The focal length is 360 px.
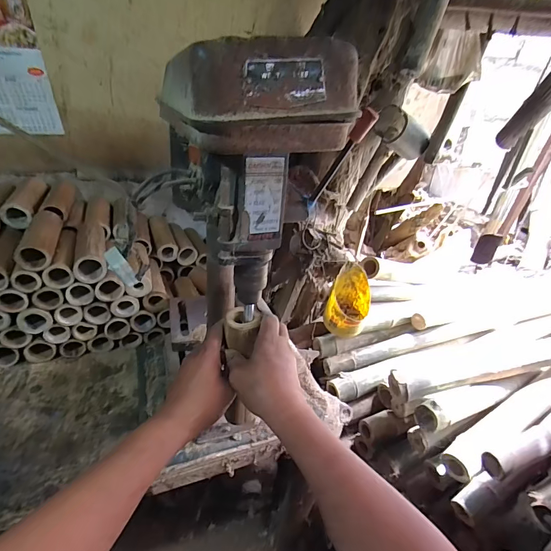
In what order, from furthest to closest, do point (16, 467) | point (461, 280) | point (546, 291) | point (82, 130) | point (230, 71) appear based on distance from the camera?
point (461, 280)
point (546, 291)
point (82, 130)
point (16, 467)
point (230, 71)

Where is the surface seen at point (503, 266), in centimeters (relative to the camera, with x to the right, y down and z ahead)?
(125.3, -5.2, 197.4)

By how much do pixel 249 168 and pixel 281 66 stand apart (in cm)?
9.6

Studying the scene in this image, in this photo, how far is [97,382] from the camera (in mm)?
739

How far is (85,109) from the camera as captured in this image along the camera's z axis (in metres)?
0.839

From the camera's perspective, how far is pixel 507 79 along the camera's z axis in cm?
167.5

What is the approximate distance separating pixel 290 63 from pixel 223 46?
0.053 m

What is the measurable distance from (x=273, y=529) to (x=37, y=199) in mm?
1022

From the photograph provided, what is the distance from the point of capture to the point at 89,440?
62.7 cm

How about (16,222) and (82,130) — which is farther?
(82,130)

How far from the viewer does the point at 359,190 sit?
817 mm

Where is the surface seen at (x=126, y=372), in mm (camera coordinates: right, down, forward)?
(-319, 208, 769)

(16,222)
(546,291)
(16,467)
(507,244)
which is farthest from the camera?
(507,244)

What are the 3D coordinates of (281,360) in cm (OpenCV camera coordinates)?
(0.7, 10.0, 42.4)

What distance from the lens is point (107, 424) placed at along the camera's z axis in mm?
657

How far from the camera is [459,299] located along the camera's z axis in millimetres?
1392

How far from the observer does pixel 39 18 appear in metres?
0.695

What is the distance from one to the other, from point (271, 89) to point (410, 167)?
116.9cm

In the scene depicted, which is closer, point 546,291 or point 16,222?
point 16,222

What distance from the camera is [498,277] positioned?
1.647 metres

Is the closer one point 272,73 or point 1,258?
point 272,73

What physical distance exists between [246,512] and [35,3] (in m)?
1.187

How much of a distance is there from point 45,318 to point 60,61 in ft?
1.754
